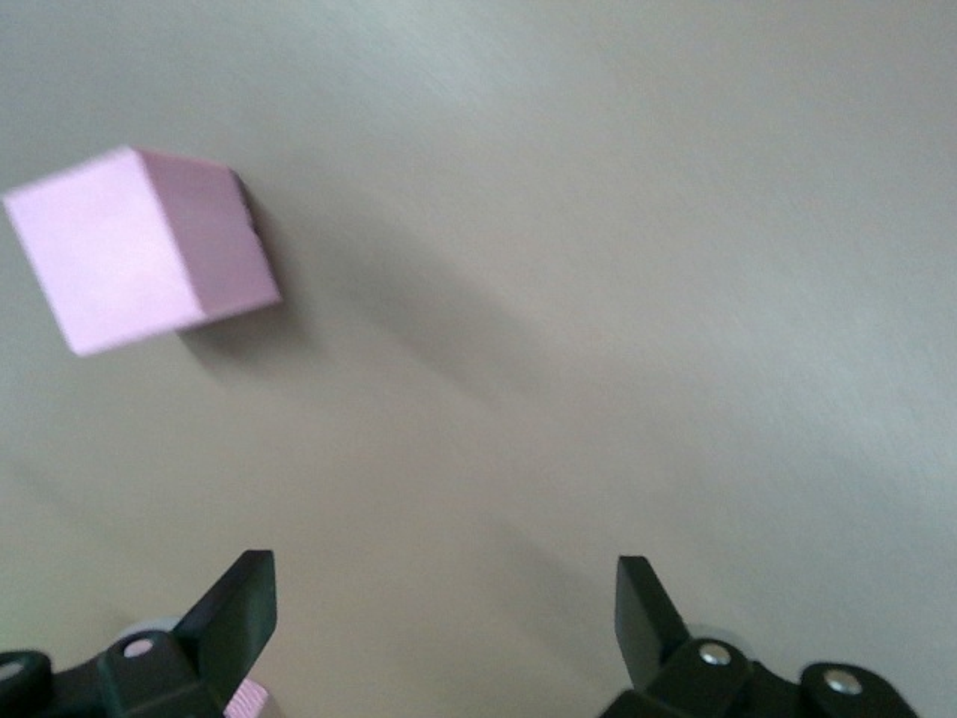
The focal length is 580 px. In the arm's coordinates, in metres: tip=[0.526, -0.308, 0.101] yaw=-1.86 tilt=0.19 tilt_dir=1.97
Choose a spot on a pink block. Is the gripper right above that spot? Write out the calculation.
Pink block: at (142, 247)
Where the gripper would land: (495, 452)
Error right in the picture: about -0.119 m
Error up in the picture: about 0.095 m
Picture right, in the arm's axes = (cos(yaw), sin(yaw)) = (cos(-1.86), sin(-1.86)) = (-0.285, -0.958)
Picture up, in the arm's axes = (-sin(yaw), cos(yaw)) = (0.958, -0.285)
Move = error right * picture right + error up * picture up = -0.119 * (-0.285, -0.958) + 0.095 * (0.958, -0.285) = (0.125, 0.087) m
New position = tip + move = (0.526, -0.308) + (0.125, 0.087) = (0.651, -0.221) m
Length of the move = sqrt(0.125^2 + 0.087^2) = 0.152 m
Lined up (within 0.02 m)? 0.152 >= 0.02, so no
